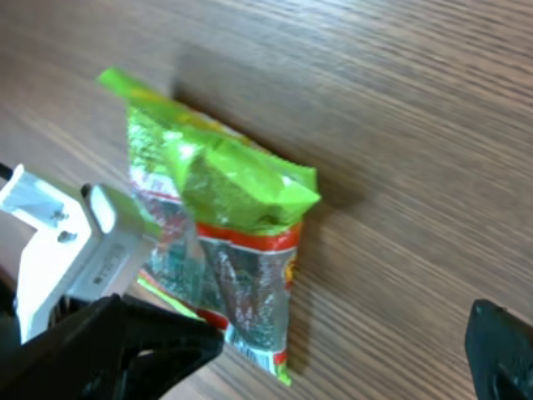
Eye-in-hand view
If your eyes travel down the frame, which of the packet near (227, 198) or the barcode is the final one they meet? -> The barcode
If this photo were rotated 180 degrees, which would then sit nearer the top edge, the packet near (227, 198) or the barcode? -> The barcode
